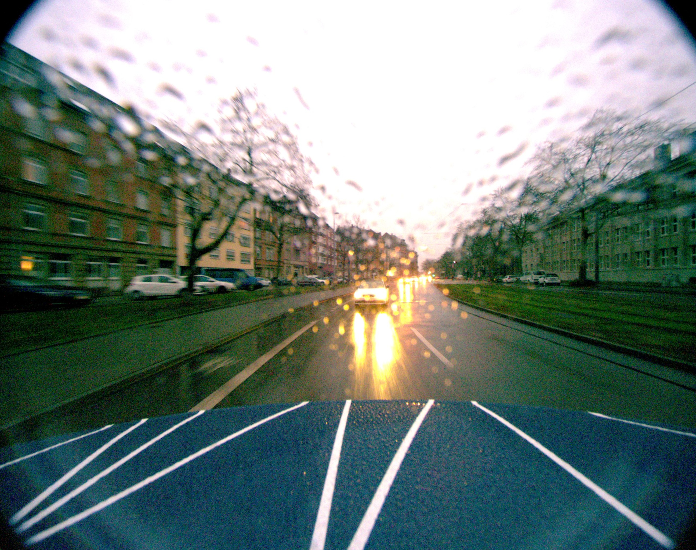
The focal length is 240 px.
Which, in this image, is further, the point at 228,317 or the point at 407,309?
the point at 407,309

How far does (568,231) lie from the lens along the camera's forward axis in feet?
149

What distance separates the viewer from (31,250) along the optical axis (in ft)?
56.6

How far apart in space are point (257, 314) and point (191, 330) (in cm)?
312

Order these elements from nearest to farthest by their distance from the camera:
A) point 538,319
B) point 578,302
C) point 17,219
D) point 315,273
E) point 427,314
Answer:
point 538,319 → point 427,314 → point 578,302 → point 17,219 → point 315,273

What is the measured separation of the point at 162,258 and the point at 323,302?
68.2 feet

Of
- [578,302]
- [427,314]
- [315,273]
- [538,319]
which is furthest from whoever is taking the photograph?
[315,273]

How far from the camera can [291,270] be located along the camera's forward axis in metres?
52.5

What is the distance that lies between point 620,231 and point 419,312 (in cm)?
4119

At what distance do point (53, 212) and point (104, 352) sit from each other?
2213cm

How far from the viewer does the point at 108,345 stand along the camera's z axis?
19.1ft

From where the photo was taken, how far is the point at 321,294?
69.2 ft

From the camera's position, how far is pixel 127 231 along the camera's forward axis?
22.9 meters

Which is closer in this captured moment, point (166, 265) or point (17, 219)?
point (17, 219)

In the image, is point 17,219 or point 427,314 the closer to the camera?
point 427,314

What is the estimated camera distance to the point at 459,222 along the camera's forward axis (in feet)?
250

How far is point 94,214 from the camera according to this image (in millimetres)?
20607

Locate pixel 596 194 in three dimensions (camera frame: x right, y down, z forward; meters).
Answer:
(24.05, -8.07, 23.78)

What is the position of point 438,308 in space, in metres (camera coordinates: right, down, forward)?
(4.30, 1.51, 11.80)

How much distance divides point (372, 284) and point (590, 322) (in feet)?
28.0

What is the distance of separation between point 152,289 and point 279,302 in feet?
23.3

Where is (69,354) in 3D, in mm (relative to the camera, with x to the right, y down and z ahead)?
(-5945, 1624, 5193)

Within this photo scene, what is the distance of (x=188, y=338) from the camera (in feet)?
21.9
